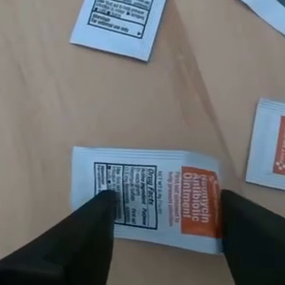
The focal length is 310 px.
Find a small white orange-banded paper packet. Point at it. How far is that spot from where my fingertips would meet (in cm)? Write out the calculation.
Where the fingertips would meet: at (168, 206), depth ≈ 11.0 cm
Small white orange-banded paper packet: at (156, 199), depth ≈ 10.8 cm
Ahead = object depth − fingertip depth = 10.8 − 11.0 = -0.2 cm
Right of the fingertips ≈ -0.4 cm
Down from the fingertips ≈ -0.3 cm
Total distance = √(ahead² + right² + down²) = √((-0.2)² + (-0.4)² + (-0.3)²) = 0.5 cm
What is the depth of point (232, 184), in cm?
11.1
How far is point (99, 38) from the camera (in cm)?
11.8
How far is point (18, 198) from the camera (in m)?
0.111
